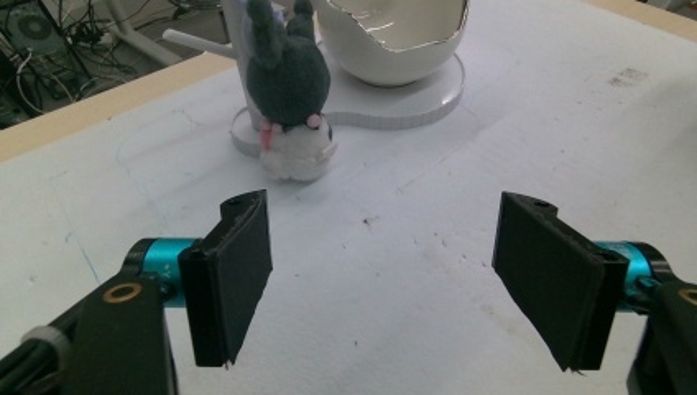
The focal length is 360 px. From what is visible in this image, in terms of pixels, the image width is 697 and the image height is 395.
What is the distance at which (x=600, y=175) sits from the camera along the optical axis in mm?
300

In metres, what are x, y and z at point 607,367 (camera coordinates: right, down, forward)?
(0.152, 0.100, 0.207)

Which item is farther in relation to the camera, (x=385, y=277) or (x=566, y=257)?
(x=385, y=277)

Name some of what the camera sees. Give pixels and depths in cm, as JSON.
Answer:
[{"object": "rabbit", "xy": [288, 86], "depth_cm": 23.3}, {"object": "bowl", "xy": [395, 37], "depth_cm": 35.8}]

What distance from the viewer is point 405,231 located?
263 mm

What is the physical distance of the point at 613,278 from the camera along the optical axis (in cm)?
7.0

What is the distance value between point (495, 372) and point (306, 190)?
0.588 feet

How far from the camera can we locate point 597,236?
0.26m

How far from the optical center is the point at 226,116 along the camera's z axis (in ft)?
1.11

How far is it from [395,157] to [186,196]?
17.4cm

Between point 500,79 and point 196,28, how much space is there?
5.508 feet

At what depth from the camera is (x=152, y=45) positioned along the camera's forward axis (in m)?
1.48

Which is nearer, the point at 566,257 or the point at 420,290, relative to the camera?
the point at 566,257

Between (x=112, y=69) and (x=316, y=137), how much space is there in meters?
1.56

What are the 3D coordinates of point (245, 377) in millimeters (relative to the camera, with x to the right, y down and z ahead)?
(-59, 102, 202)

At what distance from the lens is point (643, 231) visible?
26.6cm

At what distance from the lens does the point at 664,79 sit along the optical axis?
15.15 inches

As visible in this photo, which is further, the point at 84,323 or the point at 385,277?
the point at 385,277
